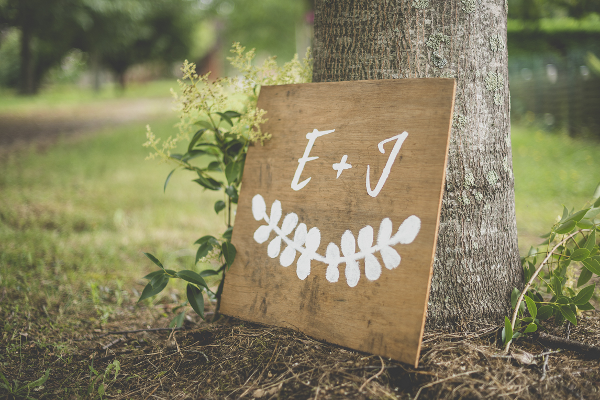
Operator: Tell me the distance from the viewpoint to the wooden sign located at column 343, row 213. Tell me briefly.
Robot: Looks like 932 mm.
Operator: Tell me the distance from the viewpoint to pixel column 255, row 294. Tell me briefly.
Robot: Looks like 996 mm.
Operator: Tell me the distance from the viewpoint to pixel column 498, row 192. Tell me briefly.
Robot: Looks like 1002 mm.
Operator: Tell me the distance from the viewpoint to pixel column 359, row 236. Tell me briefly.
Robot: Looks like 905 mm.
